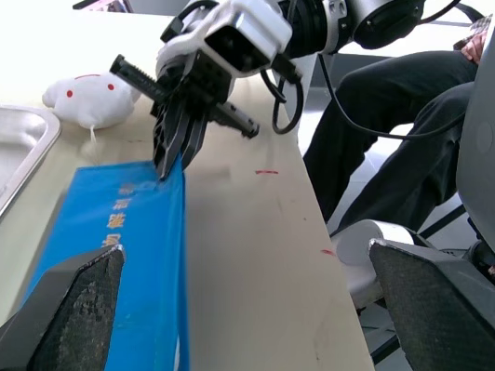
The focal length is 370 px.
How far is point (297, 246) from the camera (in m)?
0.26
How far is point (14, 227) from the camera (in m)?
0.26
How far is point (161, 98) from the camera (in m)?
0.28
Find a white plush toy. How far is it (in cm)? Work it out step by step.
Position in the image: (95, 101)
Endpoints: (52, 85), (113, 124)
Span in the image = √((113 − 52)² + (124 − 85)²) = 72 px
Real span ≈ 6.2 cm
Distance from the camera = focal length × real span / span in the image = 370 × 6.2 / 72 = 31.9 cm
